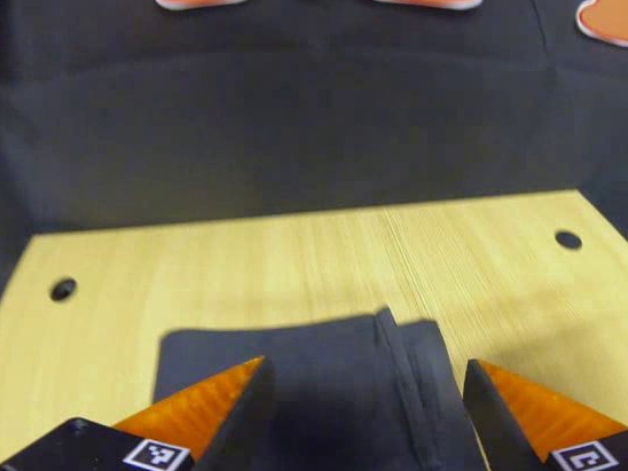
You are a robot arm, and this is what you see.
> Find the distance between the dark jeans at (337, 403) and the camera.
About 0.336 metres.
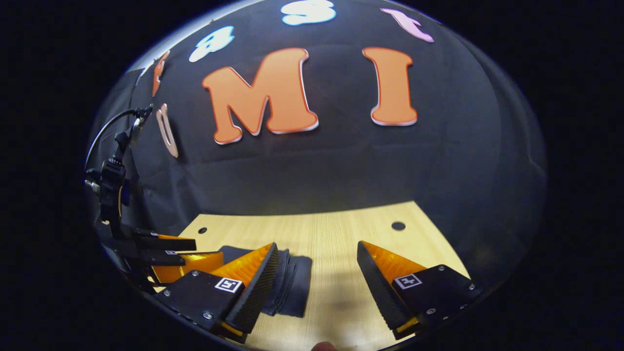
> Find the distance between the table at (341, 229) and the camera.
About 0.484 metres.
